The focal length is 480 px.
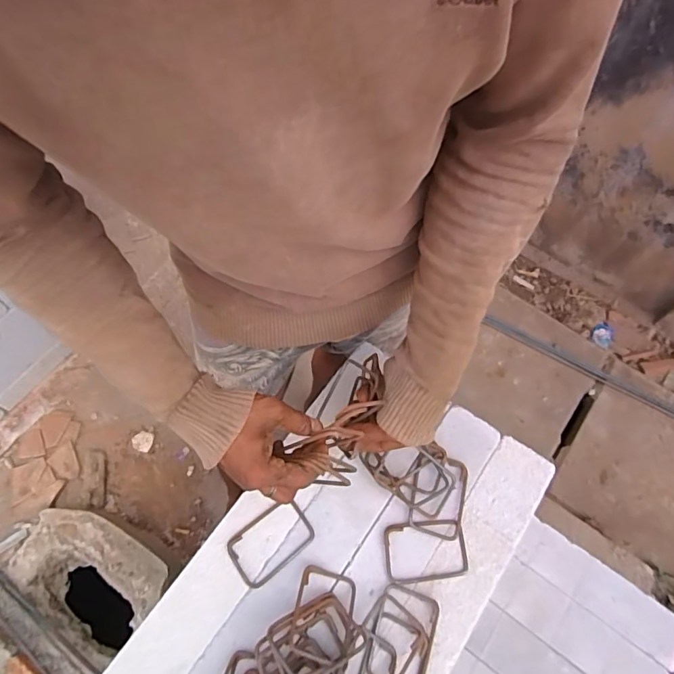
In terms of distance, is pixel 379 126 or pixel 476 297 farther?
pixel 476 297

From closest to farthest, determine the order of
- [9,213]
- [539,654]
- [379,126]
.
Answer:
[379,126]
[9,213]
[539,654]

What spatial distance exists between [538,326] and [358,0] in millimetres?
1550

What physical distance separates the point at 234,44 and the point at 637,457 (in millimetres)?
1561

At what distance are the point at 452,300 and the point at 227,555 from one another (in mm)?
385

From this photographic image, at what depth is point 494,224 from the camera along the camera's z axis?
0.408 m

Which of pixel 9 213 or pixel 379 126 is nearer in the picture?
pixel 379 126

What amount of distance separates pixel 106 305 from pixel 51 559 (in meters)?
1.028

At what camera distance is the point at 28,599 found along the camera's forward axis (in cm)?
108.8

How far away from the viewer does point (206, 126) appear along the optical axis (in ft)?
0.804

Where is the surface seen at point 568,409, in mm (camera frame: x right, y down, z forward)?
(703, 221, 1465)

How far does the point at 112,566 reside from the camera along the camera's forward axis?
1.072 meters

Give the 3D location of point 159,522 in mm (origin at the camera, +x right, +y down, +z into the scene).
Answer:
(-434, 452, 1175)

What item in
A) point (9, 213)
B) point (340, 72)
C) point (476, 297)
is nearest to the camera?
point (340, 72)

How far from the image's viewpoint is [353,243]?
1.392ft

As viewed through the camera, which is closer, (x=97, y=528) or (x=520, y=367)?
(x=97, y=528)

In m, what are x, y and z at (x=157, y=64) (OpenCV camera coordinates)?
(-0.079, -0.120, 0.212)

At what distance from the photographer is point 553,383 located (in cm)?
150.3

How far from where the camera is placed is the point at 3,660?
0.993 m

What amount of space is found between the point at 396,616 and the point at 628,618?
0.405 m

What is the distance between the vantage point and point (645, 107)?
118.2 cm

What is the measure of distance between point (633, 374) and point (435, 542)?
49.12 inches

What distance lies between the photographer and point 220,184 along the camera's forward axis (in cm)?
29.4
